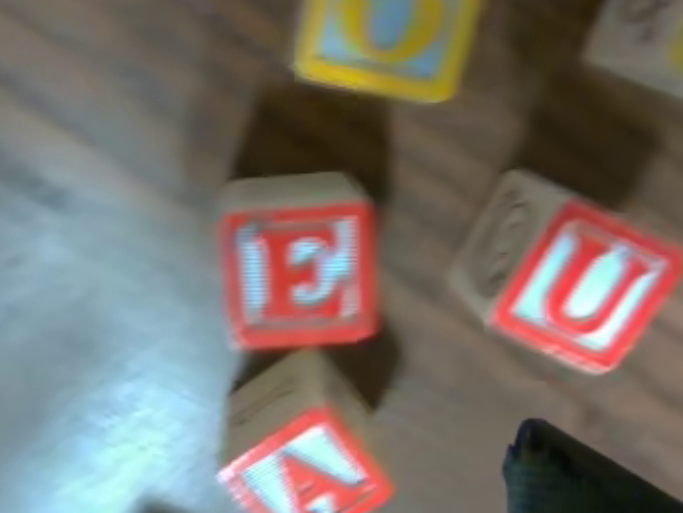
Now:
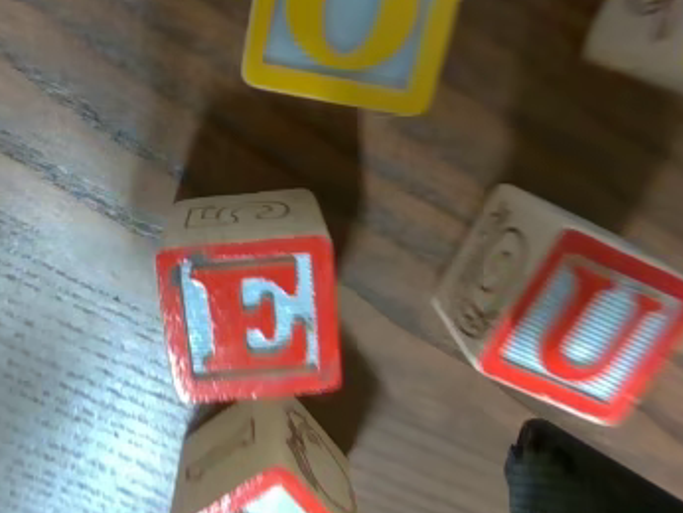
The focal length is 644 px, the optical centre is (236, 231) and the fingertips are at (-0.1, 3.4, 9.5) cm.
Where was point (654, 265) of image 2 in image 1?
[645, 231]
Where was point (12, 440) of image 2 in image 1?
[73, 398]
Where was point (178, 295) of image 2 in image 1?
[234, 255]
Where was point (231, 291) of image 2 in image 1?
[282, 250]
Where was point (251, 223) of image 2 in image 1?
[302, 191]
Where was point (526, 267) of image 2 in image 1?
[534, 232]
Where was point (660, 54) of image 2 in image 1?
[646, 55]
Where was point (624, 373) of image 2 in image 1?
[618, 327]
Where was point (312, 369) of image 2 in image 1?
[350, 322]
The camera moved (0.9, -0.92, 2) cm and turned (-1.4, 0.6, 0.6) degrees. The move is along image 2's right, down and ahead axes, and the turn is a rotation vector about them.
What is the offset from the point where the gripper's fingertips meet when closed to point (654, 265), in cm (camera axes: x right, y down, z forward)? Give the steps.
Match in image 1: (645, 231)
Lens distortion: small
Without the rotation = (645, 231) rotated by (1.4, -0.6, -0.6) degrees = (636, 211)
Shift in y = 211 − 265 = -54 px
Pixels from centre = 211 − 231 = -20 px
Depth = (focal length × move down − pixels from centre × move ahead) / shift = (644 × (-0.92) − (-20) × 2) / (-54) = (-592.48 − (-40)) / (-54) = -552.48 / (-54) = 10.2 cm
Right of the camera = (x − centre x) × depth / focal length = (654 − 236) × 10.2 / 644 = 6.6 cm
Down from the camera = (y − centre y) × depth / focal length = (265 − 231) × 10.2 / 644 = 0.5 cm
Offset = (right, down, depth) − fingertips = (6.6, 0.5, 10.2) − (-0.1, 3.4, 9.5) = (6.7, -2.9, 0.7) cm
Between the fingers? no
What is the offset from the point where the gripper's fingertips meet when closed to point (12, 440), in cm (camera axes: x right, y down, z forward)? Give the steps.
Match in image 1: (73, 398)
Lens distortion: small
Without the rotation = (73, 398) rotated by (1.4, -0.6, -0.6) degrees = (68, 383)
Shift in y = 383 − 440 = -57 px
Pixels from centre = 383 − 231 = 152 px
Depth = (focal length × move down − pixels from centre × move ahead) / shift = (644 × (-0.92) − 152 × 2) / (-57) = (-592.48 − 304) / (-57) = -896.48 / (-57) = 15.7 cm
Right of the camera = (x − centre x) × depth / focal length = (12 − 236) × 15.7 / 644 = -5.5 cm
Down from the camera = (y − centre y) × depth / focal length = (440 − 231) × 15.7 / 644 = 5.1 cm
Offset = (right, down, depth) − fingertips = (-5.5, 5.1, 15.7) − (-0.1, 3.4, 9.5) = (-5.4, 1.7, 6.2) cm
Between the fingers? no
